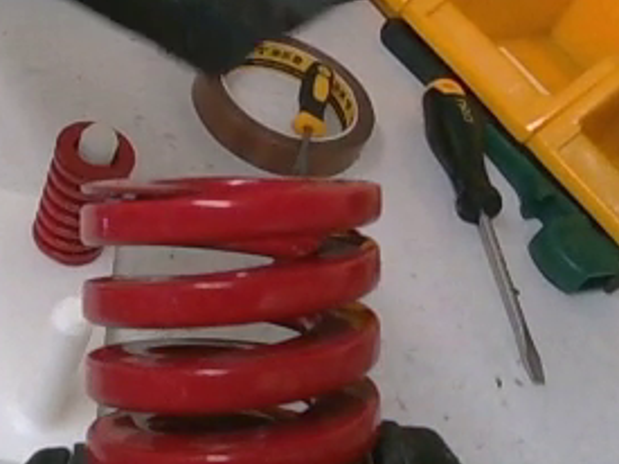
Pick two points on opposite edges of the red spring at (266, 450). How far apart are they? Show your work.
True size ≈ 2.8 cm
Edge pixels: (88, 450), (372, 450)
Size in pixels = 372 − 88 = 284 px
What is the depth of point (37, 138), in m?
0.400
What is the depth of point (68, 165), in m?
0.311
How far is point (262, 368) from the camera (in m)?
0.083
